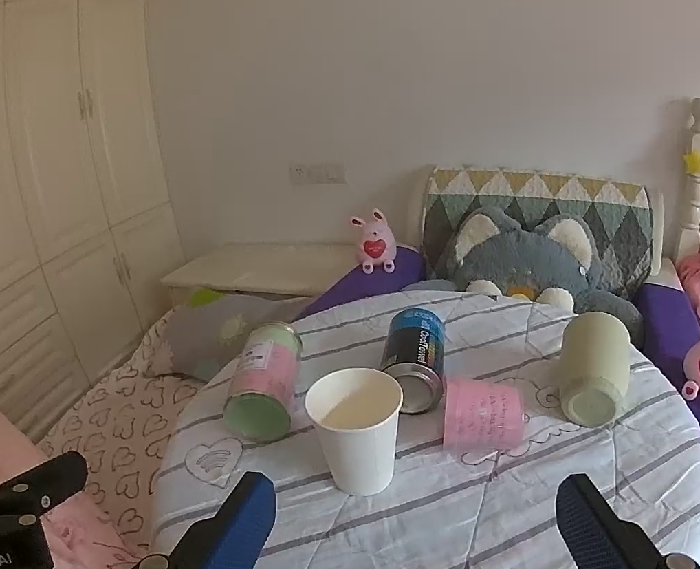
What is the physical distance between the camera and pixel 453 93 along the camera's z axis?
4.067 feet

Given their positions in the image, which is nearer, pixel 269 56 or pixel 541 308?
pixel 541 308

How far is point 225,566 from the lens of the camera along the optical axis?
0.07 meters

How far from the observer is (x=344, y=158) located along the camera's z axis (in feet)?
5.04

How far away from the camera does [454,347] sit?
0.49 metres

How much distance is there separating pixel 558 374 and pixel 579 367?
0.258 ft

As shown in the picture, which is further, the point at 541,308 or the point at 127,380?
the point at 127,380

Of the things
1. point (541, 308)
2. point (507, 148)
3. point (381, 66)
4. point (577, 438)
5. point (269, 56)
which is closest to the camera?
point (577, 438)

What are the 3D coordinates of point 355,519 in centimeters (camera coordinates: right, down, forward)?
(0.0, 17.8, 28.9)

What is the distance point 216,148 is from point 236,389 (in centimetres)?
168.7

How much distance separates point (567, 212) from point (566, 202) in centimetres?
3.4

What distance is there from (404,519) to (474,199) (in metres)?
1.02

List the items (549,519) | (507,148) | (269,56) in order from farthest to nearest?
(269,56)
(507,148)
(549,519)

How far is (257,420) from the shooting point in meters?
0.38

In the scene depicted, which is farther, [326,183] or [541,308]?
[326,183]

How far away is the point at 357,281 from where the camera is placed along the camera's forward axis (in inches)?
41.93

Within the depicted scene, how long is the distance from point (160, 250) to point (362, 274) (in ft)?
4.67

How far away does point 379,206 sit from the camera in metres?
1.54

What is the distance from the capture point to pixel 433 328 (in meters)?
0.44

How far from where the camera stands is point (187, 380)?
4.242 ft

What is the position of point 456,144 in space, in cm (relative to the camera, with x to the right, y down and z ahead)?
(32.8, -46.7, 130.2)

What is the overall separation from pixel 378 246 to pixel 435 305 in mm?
529

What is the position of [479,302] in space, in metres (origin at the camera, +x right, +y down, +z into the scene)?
(0.185, 0.023, 0.591)
